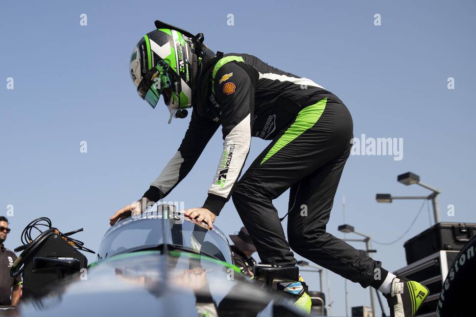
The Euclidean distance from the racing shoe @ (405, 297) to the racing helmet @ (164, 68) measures 1.14 meters.
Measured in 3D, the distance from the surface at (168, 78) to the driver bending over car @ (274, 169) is 0.54 meters.
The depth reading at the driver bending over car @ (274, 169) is 2.57 meters.
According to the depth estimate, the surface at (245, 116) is 2.54 meters from the camera.
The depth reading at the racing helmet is 2.79 meters.
